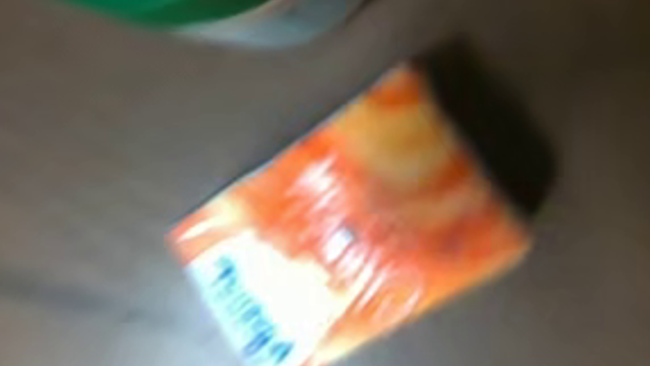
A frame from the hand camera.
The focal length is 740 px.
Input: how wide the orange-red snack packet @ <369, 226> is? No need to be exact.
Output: Roughly 5 cm.
